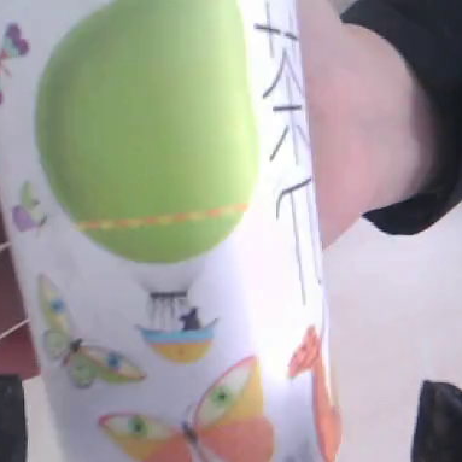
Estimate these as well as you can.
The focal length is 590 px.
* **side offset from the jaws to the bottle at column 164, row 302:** 1.1 cm left
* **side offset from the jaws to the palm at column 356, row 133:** 3.3 cm right
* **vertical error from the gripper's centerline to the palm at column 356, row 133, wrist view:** 4.9 cm up
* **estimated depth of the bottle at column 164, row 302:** 9.3 cm
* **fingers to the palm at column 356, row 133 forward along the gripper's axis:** 5.5 cm
